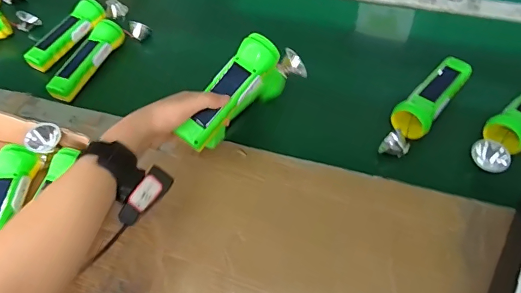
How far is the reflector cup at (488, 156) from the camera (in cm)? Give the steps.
Opposite edges: (470, 156), (511, 156)
Actual size ≈ 5.4 cm
Apparent size = 511 - 470 = 41 px
Focal length ≈ 400 px
Depth = focal length · actual size / apparent size = 400 · 5.4 / 41 = 52.7 cm
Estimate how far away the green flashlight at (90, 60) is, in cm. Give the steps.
Opposite edges: (119, 24), (54, 98)
Actual size ≈ 17.0 cm
Apparent size = √((119 - 54)² + (98 - 24)²) = 98 px
Depth = focal length · actual size / apparent size = 400 · 17.0 / 98 = 69.4 cm
